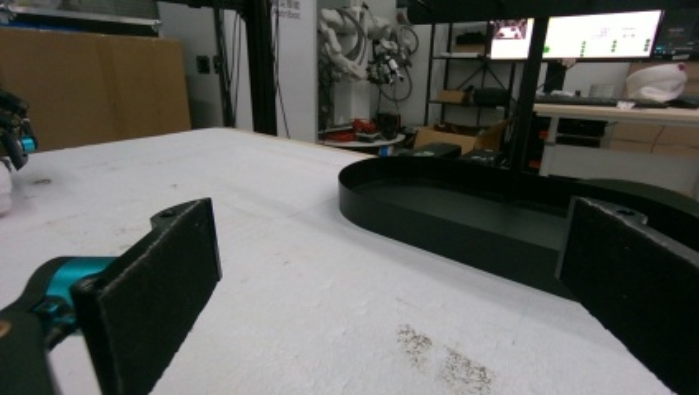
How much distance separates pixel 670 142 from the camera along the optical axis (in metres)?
1.57

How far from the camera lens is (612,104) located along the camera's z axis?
124.9cm

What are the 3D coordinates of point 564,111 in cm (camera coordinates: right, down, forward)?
(74.9, -29.9, 123.7)

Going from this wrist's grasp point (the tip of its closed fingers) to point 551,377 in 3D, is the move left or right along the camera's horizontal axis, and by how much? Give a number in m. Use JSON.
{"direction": "right", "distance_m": 0.083}

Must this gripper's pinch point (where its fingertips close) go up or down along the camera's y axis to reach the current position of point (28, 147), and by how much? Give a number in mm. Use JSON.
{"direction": "up", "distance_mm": 60}

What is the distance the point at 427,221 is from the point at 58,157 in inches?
22.14

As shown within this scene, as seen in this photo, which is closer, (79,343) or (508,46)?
(79,343)

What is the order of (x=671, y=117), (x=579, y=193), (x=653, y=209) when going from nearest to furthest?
(x=653, y=209), (x=579, y=193), (x=671, y=117)

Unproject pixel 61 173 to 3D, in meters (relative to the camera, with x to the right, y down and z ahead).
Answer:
(-0.362, -0.029, 0.447)

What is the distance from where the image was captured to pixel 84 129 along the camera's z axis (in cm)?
170.1

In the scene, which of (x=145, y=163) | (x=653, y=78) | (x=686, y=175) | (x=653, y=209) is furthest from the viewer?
(x=686, y=175)

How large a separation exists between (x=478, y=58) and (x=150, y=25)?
8.250ft

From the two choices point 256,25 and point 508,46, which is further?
point 508,46

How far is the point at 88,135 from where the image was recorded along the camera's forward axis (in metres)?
1.72

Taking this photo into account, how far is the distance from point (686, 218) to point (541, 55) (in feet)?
0.55

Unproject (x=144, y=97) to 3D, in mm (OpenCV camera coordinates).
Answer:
(-1072, -519, 1864)

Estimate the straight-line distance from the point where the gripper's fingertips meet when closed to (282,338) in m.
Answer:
0.11

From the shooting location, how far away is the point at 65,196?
37.4cm

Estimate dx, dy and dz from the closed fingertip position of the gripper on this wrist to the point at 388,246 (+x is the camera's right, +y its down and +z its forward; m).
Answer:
(0.021, 0.031, 0.165)

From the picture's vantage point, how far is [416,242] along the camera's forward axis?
0.27 m

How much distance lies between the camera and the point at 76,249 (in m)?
0.27

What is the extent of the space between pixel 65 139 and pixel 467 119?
10.123ft

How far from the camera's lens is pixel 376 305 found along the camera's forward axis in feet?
0.69

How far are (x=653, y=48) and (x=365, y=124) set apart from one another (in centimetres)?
222.9

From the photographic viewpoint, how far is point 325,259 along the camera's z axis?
25.9 cm

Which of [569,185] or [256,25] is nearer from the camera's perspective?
[569,185]

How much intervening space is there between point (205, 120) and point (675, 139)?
8.567ft
